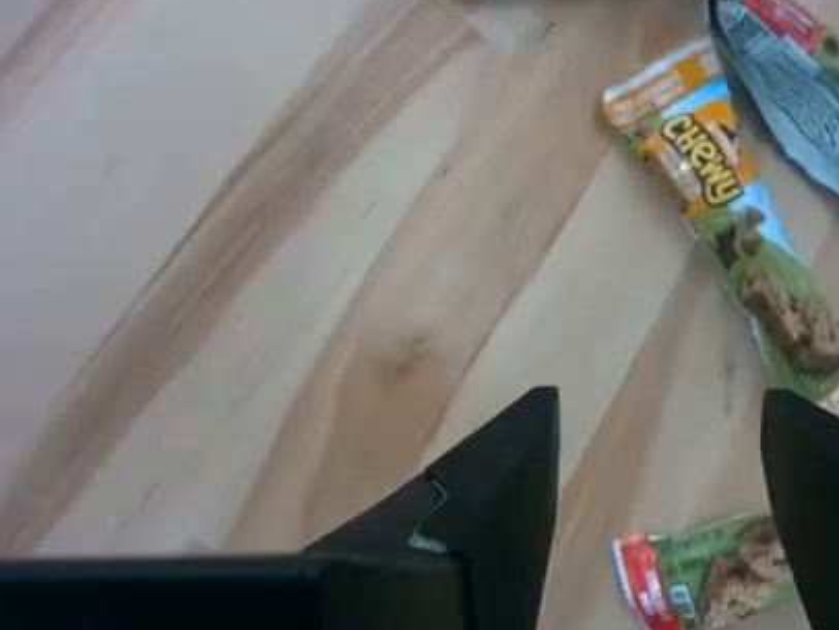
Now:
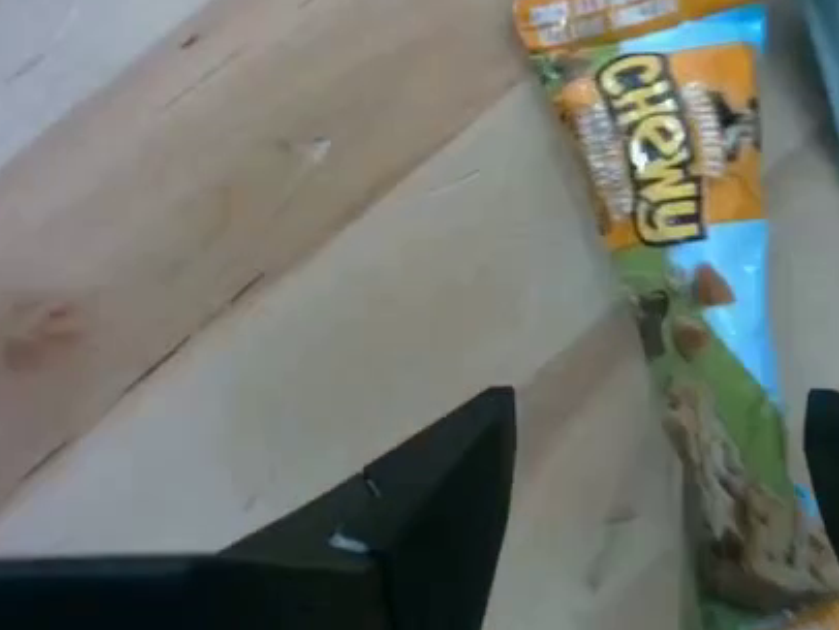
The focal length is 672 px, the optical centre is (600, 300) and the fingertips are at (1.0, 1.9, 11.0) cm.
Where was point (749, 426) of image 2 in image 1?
[793, 276]
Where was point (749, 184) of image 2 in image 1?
[750, 164]
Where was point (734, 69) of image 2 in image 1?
[724, 111]
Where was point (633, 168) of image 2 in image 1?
[696, 171]
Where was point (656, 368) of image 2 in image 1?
[734, 271]
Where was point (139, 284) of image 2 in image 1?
[454, 312]
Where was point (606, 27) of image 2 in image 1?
[653, 107]
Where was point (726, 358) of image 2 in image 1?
[773, 246]
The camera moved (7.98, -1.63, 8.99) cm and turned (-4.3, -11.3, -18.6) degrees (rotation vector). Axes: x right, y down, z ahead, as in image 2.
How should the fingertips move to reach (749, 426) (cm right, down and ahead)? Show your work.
In image 1: (793, 276)
Lens distortion: small
Without the rotation = (793, 276) rotated by (4.3, 11.3, 18.6) degrees = (951, 313)
Disparity in x = 951 − 749 = 202 px
Pixels from centre = 951 − 600 = 351 px
Depth = (focal length × move right − pixels from centre × move ahead) / disparity = (672 × 7.98 − 351 × 8.99) / 202 = (5362.56 − 3155.49) / 202 = 2207.07 / 202 = 10.9 cm
Right of the camera = (x − centre x) × depth / focal length = (749 − 600) × 10.9 / 672 = 2.4 cm
Down from the camera = (y − centre y) × depth / focal length = (426 − 300) × 10.9 / 672 = 2.0 cm
Offset = (right, down, depth) − fingertips = (2.4, 2.0, 10.9) − (1.0, 1.9, 11.0) = (1.4, 0.1, -0.1) cm
Between the fingers? yes
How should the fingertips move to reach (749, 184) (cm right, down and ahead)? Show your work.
In image 1: (750, 164)
Lens distortion: small
Without the rotation = (750, 164) rotated by (4.3, 11.3, 18.6) degrees = (948, 182)
Disparity in x = 948 − 749 = 199 px
Pixels from centre = 948 − 600 = 348 px
Depth = (focal length × move right − pixels from centre × move ahead) / disparity = (672 × 7.98 − 348 × 8.99) / 199 = (5362.56 − 3128.52) / 199 = 2234.04 / 199 = 11.2 cm
Right of the camera = (x − centre x) × depth / focal length = (749 − 600) × 11.2 / 672 = 2.5 cm
Down from the camera = (y − centre y) × depth / focal length = (184 − 300) × 11.2 / 672 = -1.9 cm
Offset = (right, down, depth) − fingertips = (2.5, -1.9, 11.2) − (1.0, 1.9, 11.0) = (1.5, -3.8, 0.2) cm
Between the fingers? no
